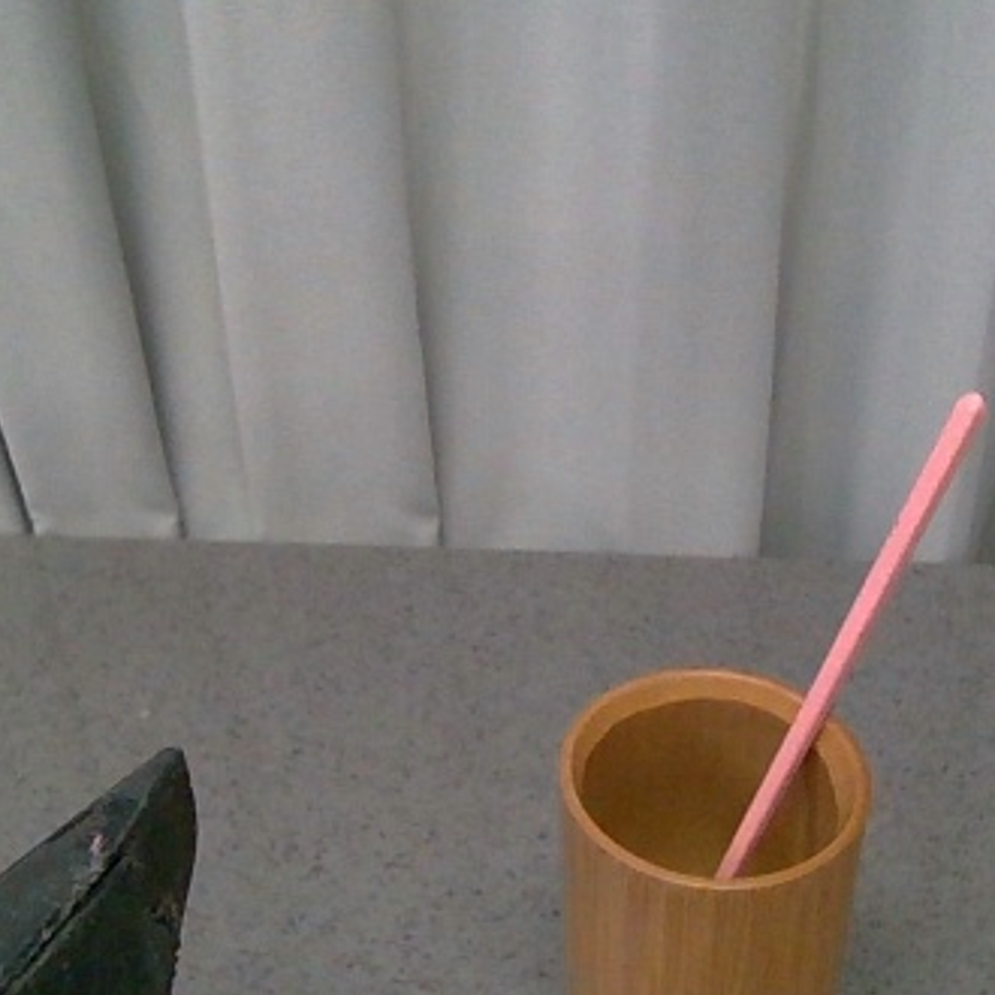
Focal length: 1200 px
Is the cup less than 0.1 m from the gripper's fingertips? No
